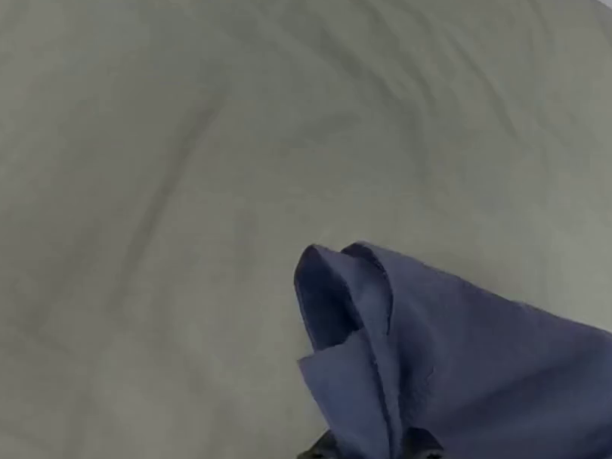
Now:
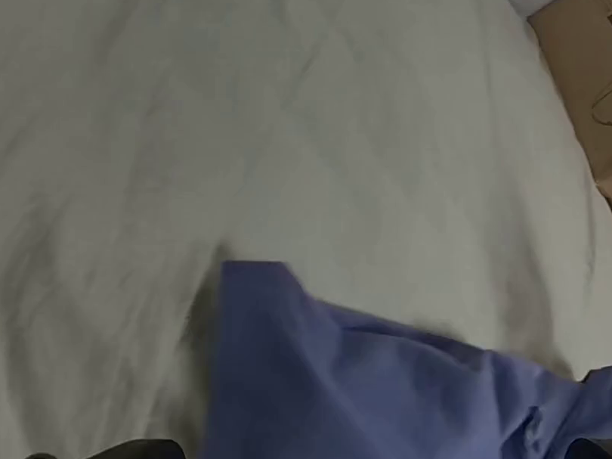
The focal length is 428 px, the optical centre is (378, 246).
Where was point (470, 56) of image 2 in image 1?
out of view
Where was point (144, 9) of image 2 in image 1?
[425, 153]
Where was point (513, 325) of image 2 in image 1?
out of view
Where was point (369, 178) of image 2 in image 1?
[605, 249]
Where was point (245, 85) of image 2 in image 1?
[512, 198]
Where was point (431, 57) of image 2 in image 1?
[607, 122]
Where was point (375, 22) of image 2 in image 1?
[562, 107]
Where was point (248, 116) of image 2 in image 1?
[524, 224]
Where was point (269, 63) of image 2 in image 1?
[518, 174]
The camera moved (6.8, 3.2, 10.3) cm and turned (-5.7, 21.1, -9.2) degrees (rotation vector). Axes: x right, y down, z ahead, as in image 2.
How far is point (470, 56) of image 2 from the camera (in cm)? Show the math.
In image 1: out of view, so can't triangulate
Estimated depth ~ 52.1 cm
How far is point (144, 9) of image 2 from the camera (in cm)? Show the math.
In image 1: (425, 153)
Lens distortion: too large to triangulate
Estimated depth ~ 19.8 cm
